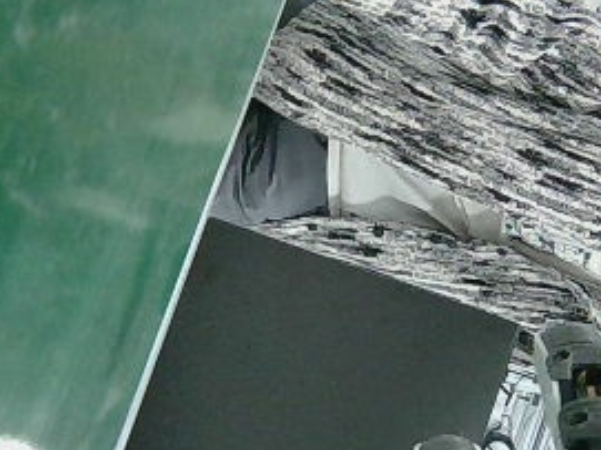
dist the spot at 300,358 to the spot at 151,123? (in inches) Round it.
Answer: About 18 in
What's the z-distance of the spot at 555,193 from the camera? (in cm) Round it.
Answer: About 112 cm
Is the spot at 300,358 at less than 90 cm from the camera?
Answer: Yes
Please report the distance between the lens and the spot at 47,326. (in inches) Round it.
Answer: About 8 in
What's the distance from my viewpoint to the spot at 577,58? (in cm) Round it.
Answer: About 109 cm
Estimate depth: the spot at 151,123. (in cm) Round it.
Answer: About 23 cm
